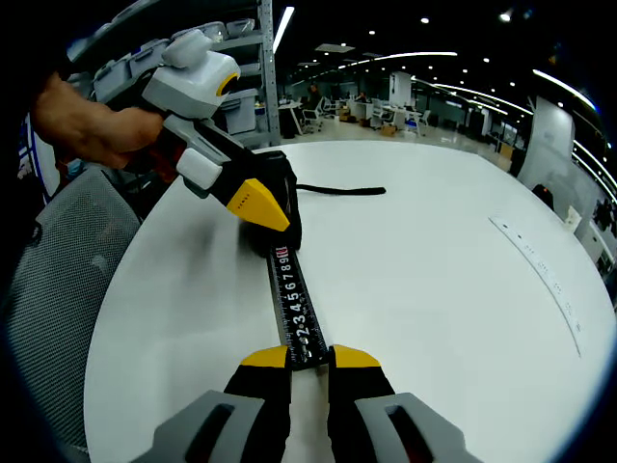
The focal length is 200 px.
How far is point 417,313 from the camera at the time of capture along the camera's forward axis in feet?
0.47

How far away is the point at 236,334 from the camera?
0.447 ft

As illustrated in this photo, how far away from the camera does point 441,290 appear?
0.516 feet

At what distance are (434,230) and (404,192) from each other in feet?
0.33

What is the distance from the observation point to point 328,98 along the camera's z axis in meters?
4.52

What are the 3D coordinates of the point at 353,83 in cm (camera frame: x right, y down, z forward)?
(114.9, -452.4, 420.4)

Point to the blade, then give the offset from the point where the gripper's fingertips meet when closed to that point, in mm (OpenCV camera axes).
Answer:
[294, 299], offset (-16, -26, 12)

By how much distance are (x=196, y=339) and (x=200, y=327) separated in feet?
0.04

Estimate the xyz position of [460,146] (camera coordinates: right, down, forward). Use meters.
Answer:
(3.434, -2.340, 3.352)

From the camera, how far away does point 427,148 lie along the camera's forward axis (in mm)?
568

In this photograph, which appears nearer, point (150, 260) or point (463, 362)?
point (463, 362)

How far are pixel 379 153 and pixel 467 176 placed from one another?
0.802 feet

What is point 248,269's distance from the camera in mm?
185

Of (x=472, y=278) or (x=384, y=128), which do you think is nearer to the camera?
(x=472, y=278)

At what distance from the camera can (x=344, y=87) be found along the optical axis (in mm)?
4303

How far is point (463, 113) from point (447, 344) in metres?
6.32

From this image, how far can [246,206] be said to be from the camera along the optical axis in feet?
0.49
